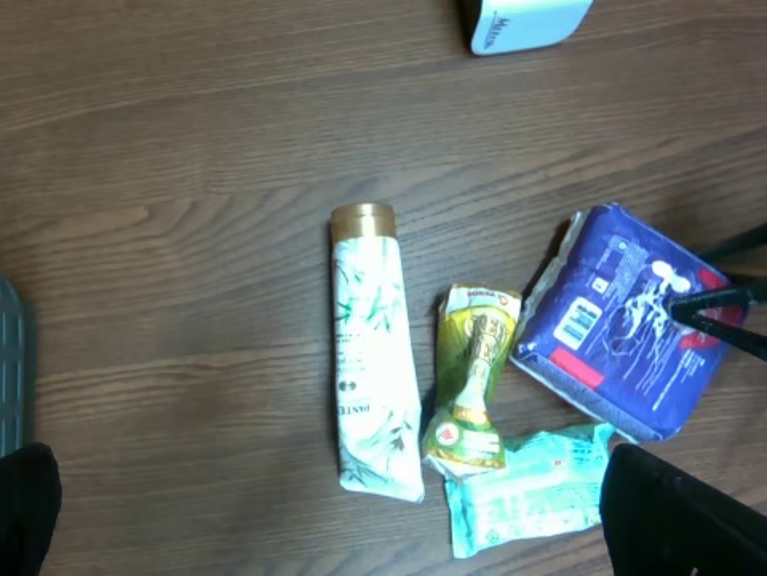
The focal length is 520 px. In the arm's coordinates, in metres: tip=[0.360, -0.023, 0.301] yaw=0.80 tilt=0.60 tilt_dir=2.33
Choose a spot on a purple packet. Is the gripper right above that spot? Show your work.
Purple packet: at (622, 322)
Spot straight below the gripper: (306, 390)
Error right in the picture: about 0.216 m
Error up in the picture: about 0.049 m
Picture right, in the arm's axes = (cos(yaw), sin(yaw)) = (cos(0.80), sin(0.80)) = (0.697, 0.717)
Picture up, in the arm's axes = (-sin(yaw), cos(yaw)) = (-0.717, 0.697)
Move = error right * picture right + error up * picture up = 0.216 * (0.697, 0.717) + 0.049 * (-0.717, 0.697) = (0.115, 0.189) m
Target = tip + move = (0.360, -0.023) + (0.115, 0.189) = (0.475, 0.166) m
Distance to move = sqrt(0.115^2 + 0.189^2) = 0.221 m
Lined up (within 0.02 m)? 0.221 >= 0.02, so no
